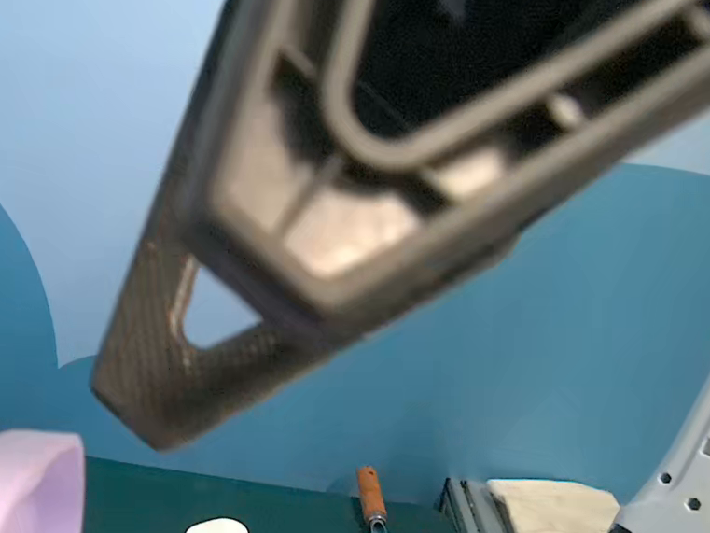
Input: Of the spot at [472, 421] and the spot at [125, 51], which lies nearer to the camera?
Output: the spot at [125, 51]
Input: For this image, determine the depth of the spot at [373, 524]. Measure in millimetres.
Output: roughly 609 mm
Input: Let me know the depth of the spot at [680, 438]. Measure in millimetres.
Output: roughly 398 mm
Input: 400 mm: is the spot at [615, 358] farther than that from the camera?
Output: yes
